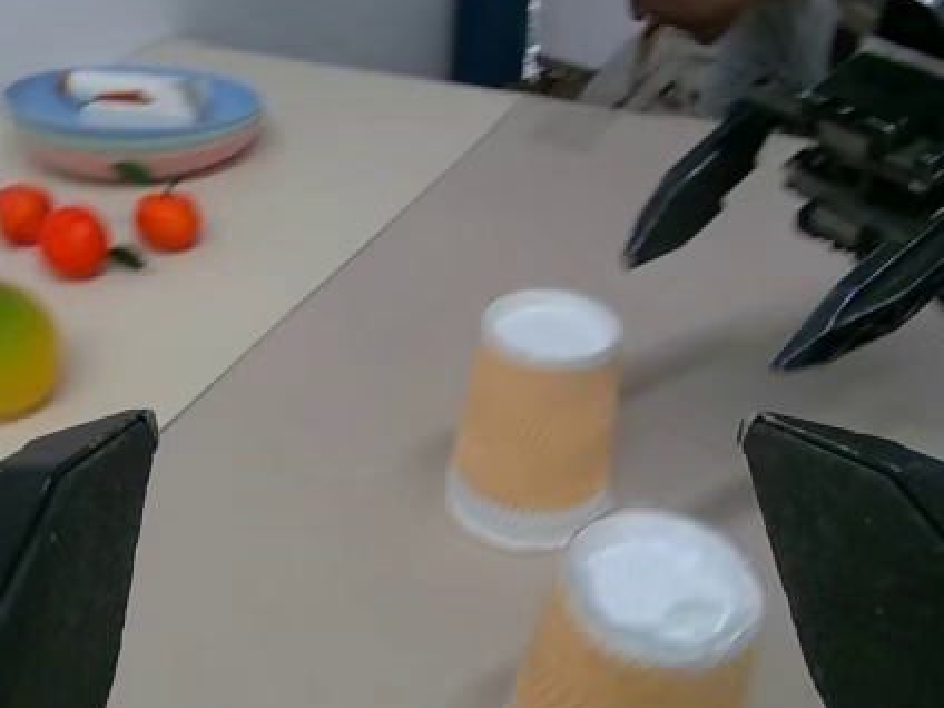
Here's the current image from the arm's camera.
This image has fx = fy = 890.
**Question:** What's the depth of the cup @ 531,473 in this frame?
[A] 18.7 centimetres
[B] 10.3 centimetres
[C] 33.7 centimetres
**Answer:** C

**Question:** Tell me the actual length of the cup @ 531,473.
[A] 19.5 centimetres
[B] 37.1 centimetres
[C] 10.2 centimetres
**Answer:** C

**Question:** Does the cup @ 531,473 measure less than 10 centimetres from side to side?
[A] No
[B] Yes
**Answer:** B

